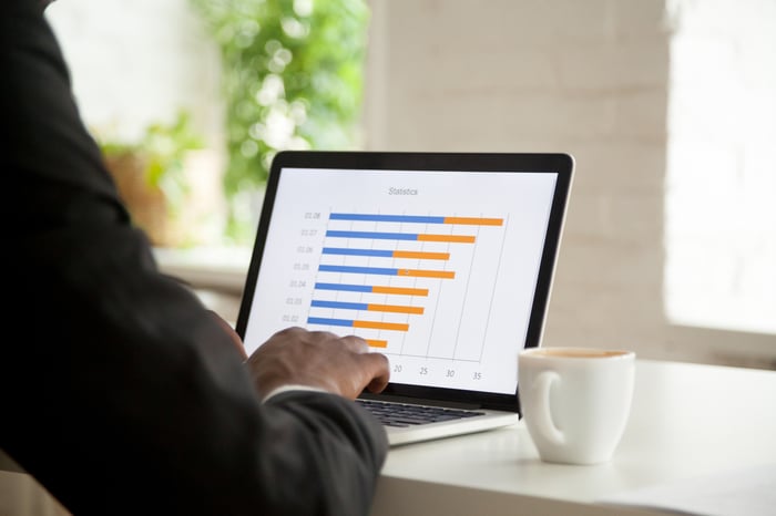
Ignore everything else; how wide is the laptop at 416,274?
30 centimeters
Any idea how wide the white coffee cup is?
10 centimeters
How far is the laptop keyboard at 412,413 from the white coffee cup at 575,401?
24 centimeters
